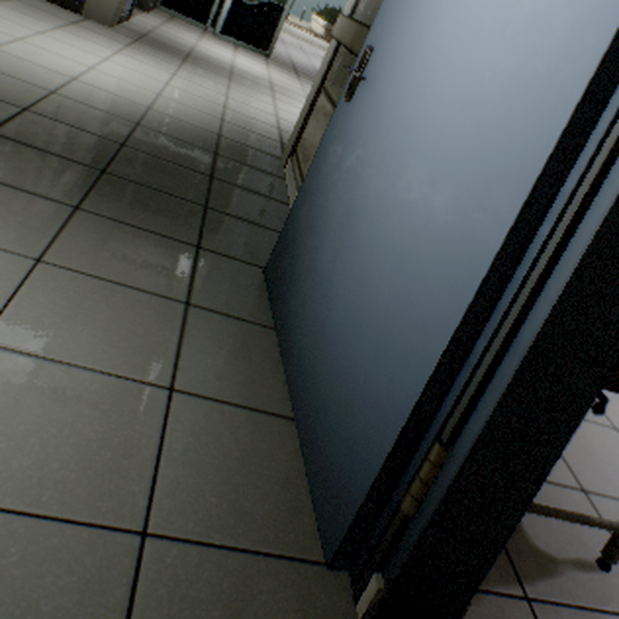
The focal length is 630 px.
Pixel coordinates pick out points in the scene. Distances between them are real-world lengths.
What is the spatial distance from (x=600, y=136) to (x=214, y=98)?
4895 millimetres

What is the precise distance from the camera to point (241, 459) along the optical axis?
1.79m

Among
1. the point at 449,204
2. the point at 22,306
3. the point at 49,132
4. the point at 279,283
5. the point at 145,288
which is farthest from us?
the point at 49,132

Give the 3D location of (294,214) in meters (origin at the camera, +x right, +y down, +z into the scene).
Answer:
(-0.05, -0.40, 2.53)

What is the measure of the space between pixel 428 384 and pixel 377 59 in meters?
1.30

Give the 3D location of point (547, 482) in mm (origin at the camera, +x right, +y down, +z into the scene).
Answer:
(852, 598, 2255)

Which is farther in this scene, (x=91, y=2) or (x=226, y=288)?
(x=91, y=2)

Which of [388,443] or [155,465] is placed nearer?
[388,443]

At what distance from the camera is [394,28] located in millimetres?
2018

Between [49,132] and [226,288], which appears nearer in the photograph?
[226,288]

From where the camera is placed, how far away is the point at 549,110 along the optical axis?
112cm

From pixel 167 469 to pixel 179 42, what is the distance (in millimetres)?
6950

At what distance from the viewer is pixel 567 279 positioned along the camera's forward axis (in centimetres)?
111

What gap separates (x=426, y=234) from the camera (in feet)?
4.81

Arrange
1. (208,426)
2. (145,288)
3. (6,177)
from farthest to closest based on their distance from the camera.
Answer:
(6,177), (145,288), (208,426)

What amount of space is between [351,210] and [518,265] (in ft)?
2.75

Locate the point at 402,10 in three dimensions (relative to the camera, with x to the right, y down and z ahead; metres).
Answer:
(0.32, -1.03, 1.99)

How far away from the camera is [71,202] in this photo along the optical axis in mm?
2673

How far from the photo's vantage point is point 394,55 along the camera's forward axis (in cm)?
195

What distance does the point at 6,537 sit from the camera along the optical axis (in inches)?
54.0

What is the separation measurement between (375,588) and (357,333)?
1.90 ft

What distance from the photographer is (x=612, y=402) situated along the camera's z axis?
3.12 metres

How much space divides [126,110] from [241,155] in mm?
781
